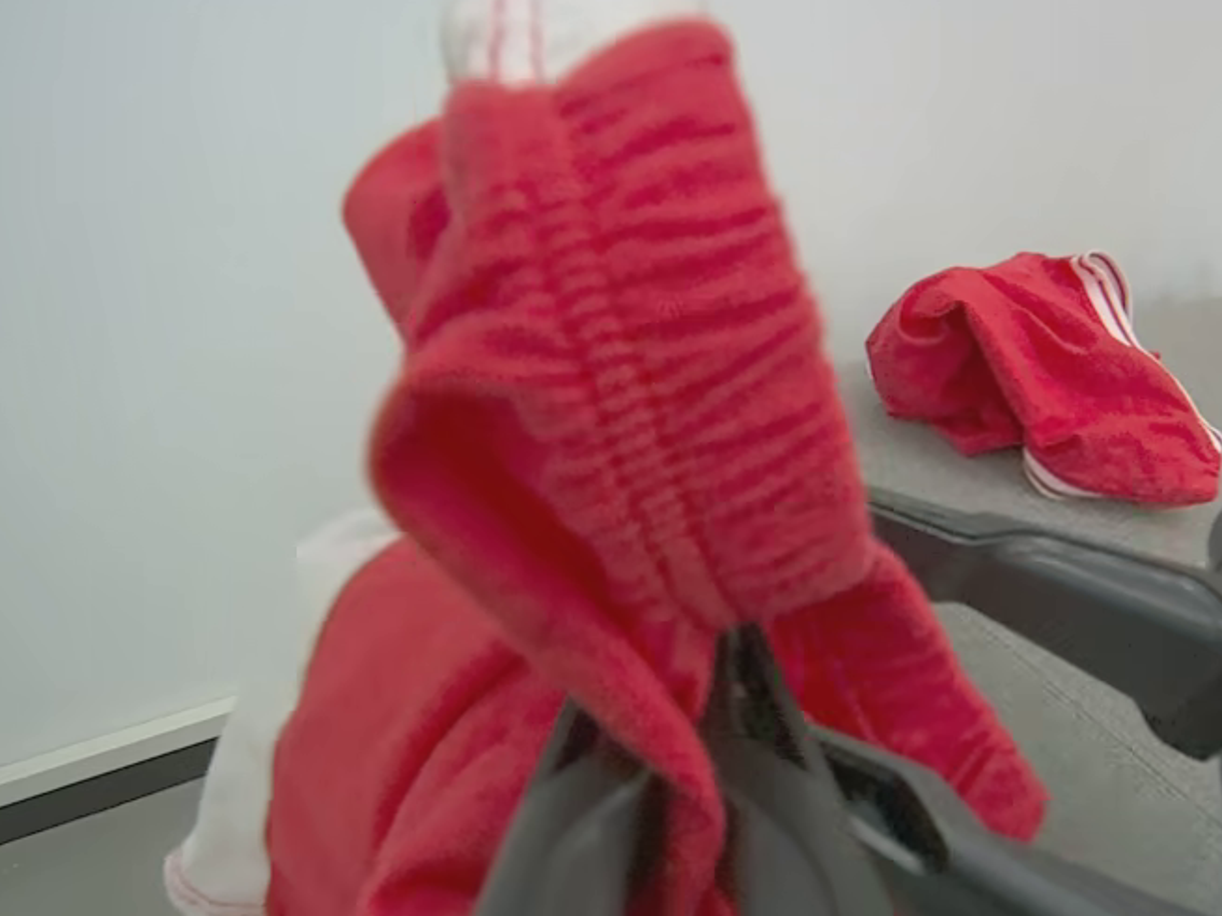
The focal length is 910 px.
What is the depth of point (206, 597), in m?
0.631
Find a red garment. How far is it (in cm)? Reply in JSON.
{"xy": [1015, 364], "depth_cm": 51.9}
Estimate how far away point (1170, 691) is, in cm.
13.7
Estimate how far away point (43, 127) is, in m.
0.432
